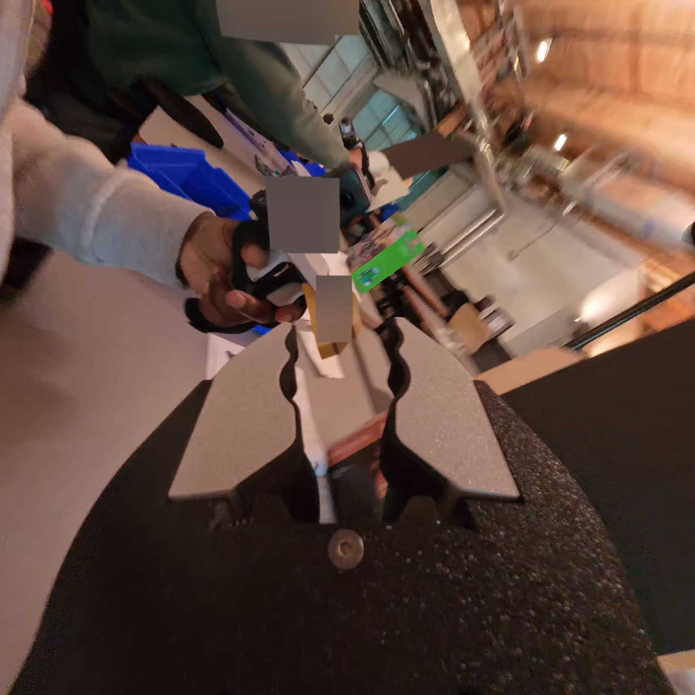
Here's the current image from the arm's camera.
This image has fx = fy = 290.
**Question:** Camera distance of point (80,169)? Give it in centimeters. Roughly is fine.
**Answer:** 25

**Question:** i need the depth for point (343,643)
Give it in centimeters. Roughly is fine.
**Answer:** 4

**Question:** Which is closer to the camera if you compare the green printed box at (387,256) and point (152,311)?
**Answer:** point (152,311)

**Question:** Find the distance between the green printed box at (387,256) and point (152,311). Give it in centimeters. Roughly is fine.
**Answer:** 74

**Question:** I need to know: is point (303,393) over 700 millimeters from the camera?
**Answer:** no

